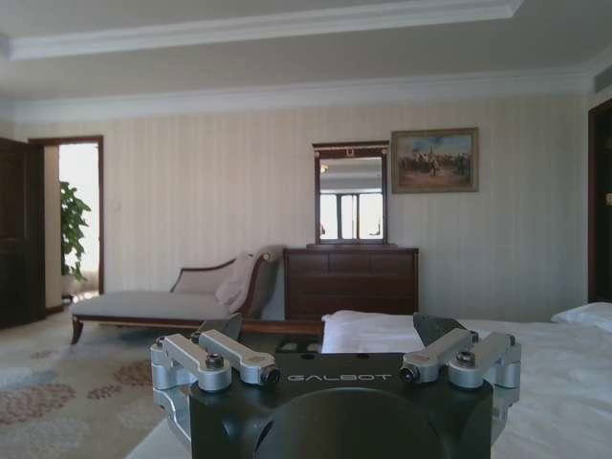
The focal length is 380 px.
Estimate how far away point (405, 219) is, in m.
3.613
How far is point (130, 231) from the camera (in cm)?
400.8
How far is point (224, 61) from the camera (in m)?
3.180
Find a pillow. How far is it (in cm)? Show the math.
Position in the image: (230, 289)
Edges: (222, 304), (251, 256)
Size in pixels = sqrt((251 - 222)^2 + (304 - 256)^2) = 56 px
Physical size ≈ 51.4 cm
Distance = focal length * physical size / size in pixels = 380 * 51.4 / 56 = 348.8 cm
